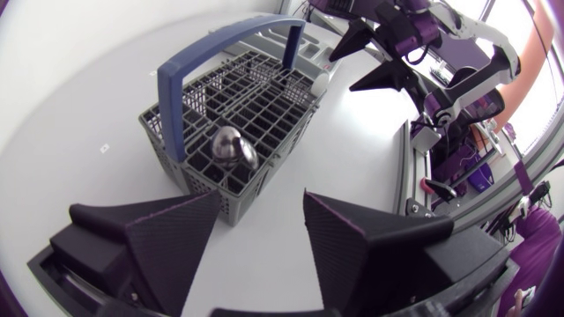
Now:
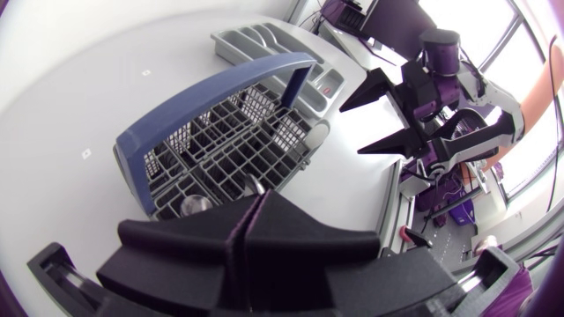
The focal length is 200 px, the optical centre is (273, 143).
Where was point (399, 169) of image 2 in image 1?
[408, 129]
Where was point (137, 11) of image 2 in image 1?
[135, 23]
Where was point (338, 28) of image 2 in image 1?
[328, 14]
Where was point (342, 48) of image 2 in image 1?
[335, 31]
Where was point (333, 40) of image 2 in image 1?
[326, 26]
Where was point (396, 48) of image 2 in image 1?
hidden
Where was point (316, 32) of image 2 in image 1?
[308, 20]
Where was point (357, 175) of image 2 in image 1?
[368, 137]
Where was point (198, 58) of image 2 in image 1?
hidden
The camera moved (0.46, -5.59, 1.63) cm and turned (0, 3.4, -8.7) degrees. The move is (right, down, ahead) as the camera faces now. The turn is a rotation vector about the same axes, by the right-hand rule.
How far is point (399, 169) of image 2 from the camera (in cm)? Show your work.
Match in image 1: (408, 129)
Lens distortion: too large to triangulate
Depth ≈ 44.4 cm
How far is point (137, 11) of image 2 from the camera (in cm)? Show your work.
Match in image 1: (135, 23)
Lens distortion: too large to triangulate
Depth ≈ 42.7 cm
